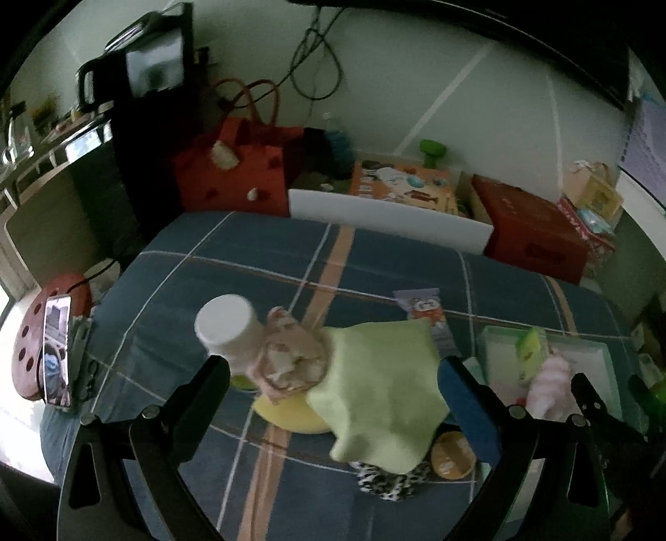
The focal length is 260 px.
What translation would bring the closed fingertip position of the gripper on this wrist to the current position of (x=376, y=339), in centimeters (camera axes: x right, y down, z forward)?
(3.5, 0.6, 6.2)

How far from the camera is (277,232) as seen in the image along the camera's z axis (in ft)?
1.368

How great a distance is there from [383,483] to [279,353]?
0.470 ft

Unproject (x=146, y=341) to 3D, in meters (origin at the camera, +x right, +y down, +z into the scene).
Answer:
(-0.233, 0.070, 0.257)

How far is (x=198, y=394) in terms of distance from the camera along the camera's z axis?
0.248 ft

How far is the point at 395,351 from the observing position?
18.2cm

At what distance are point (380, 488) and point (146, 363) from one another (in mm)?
285

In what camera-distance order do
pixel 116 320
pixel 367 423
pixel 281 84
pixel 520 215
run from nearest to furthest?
pixel 367 423 → pixel 116 320 → pixel 520 215 → pixel 281 84

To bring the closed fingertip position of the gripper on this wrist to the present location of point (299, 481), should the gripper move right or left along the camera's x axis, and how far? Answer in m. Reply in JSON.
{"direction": "left", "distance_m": 0.029}

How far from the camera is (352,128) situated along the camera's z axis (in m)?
0.604

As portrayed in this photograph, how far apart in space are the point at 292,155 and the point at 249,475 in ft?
1.665

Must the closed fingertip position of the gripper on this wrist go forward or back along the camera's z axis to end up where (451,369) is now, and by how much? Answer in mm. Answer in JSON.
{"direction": "back", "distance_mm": 38}

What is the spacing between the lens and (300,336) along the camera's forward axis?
0.689 feet

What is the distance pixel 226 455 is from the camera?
0.623ft

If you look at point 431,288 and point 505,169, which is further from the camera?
point 505,169

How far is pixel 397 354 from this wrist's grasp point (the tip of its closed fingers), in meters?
0.072

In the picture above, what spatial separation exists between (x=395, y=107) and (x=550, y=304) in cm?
58.5

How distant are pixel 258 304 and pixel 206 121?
0.664 meters

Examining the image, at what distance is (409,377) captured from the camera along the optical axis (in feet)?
0.550

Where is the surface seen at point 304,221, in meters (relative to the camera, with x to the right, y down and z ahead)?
(-0.049, -0.116, 0.445)

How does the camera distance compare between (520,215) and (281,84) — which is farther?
(281,84)

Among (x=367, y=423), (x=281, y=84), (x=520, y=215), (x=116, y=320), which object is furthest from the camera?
(x=281, y=84)

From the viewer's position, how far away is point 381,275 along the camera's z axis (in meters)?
0.357

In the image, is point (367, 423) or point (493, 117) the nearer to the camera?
point (367, 423)

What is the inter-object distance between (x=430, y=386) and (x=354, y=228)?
1.066 ft

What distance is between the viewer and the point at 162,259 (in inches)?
14.22

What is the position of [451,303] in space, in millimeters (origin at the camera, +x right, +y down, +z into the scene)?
(165, 23, 326)
